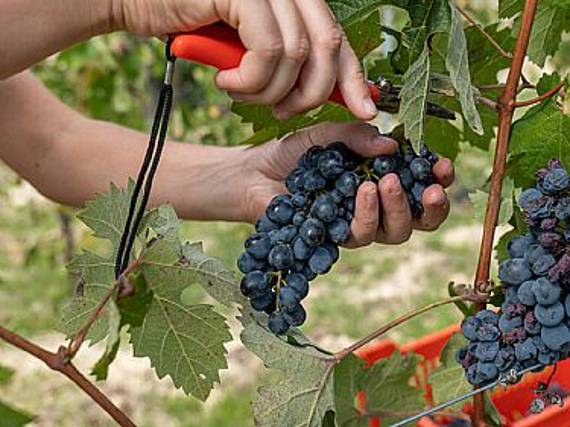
Query: Any idea how wide the black cord lanyard is (cm)?
Result: Best guess: 0.8 centimetres.
Query: How wide should I open the fingers to get around the grape stem located at (403, 319) (cm)?
Result: It measures about 0.3 centimetres.
Query: Work out how long the black cord lanyard is. Report lengths in cm.
Result: 15.9 centimetres, roughly.
Query: The grape stem located at (403, 319) — how long is it (cm)?
Result: 10.6 centimetres.
Query: How long is the red pruning shears in actual size (cm)?
Result: Probably 18.1 centimetres.
Query: What's the spatial distance between the black cord lanyard located at (146, 166) and the grape stem located at (403, 319) (cm)?
Result: roughly 18.9 centimetres
